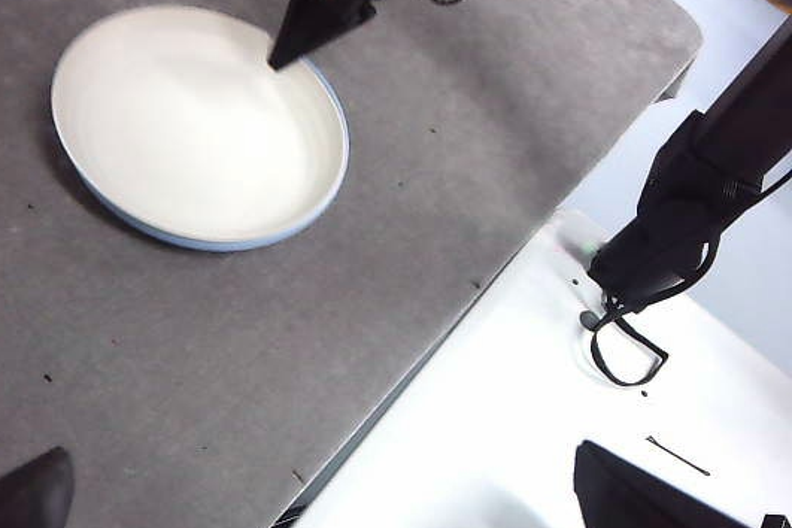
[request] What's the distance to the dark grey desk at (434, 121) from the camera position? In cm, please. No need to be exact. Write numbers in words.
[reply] sixty-three centimetres
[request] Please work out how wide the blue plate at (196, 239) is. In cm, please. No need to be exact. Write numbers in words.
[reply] twenty-two centimetres
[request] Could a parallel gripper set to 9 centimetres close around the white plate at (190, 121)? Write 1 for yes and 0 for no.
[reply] 0
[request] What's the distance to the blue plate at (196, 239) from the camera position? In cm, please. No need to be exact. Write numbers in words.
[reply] forty-six centimetres
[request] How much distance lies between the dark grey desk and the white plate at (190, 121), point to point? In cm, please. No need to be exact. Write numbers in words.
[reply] twenty-four centimetres
